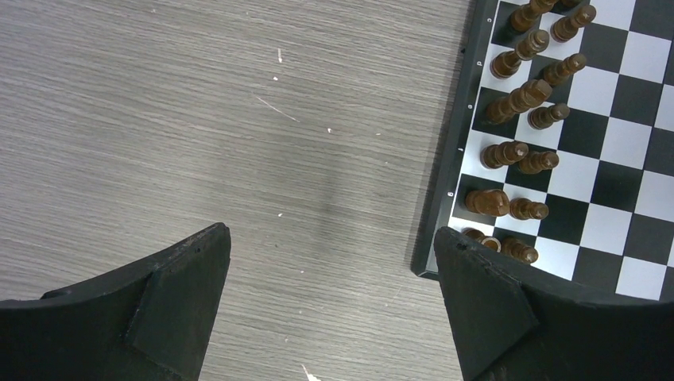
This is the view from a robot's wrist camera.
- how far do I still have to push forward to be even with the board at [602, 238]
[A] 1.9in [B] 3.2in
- [A] 1.9in
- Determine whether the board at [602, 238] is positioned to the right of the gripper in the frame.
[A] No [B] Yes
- [B] Yes
